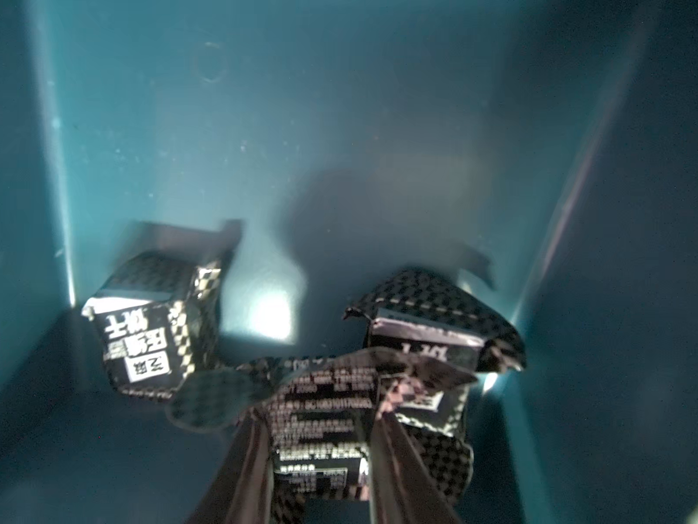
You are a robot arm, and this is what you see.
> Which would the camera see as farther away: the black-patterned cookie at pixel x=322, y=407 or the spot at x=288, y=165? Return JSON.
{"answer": "spot at x=288, y=165"}
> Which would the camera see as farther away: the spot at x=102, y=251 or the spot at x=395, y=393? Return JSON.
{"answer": "spot at x=102, y=251"}
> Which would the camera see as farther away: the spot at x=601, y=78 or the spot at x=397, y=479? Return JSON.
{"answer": "spot at x=601, y=78"}
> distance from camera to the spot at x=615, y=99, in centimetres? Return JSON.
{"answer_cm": 10.4}
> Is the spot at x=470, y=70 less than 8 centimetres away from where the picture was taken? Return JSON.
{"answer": false}
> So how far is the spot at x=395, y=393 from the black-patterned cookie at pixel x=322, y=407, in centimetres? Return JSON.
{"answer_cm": 2.3}
